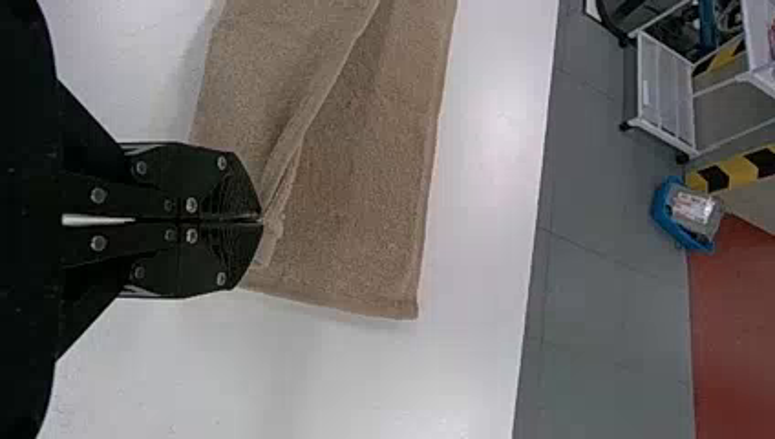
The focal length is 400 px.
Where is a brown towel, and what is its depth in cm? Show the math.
Position in the image: (291, 108)
Edges: (194, 130), (432, 160)
Span in pixels = √((432 - 194)² + (160 - 130)²) = 240 px
Physical span ≈ 19.8 cm
Distance from the camera = focal length × physical span / span in pixels = 400 × 19.8 / 240 = 33.0 cm
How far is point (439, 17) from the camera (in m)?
0.411
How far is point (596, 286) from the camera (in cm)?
150.4
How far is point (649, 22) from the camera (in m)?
1.882
